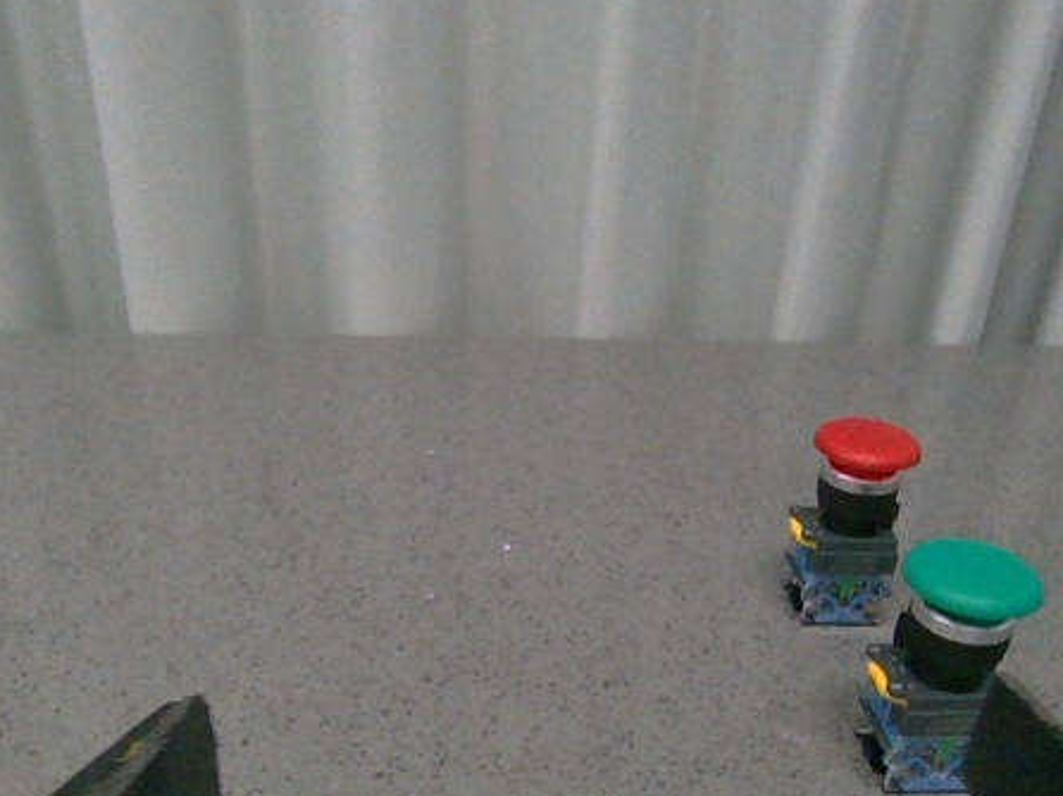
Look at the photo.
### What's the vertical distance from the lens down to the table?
22.0cm

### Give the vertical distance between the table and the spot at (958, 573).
7.3cm

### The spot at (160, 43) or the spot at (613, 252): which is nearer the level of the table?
the spot at (613, 252)

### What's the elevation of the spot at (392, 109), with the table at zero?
15.3cm

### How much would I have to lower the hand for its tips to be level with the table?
15.1cm

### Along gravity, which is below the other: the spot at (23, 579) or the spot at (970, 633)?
the spot at (23, 579)

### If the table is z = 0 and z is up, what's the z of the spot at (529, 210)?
8.9cm

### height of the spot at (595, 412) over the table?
0.0cm

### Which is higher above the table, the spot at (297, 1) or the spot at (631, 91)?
the spot at (297, 1)

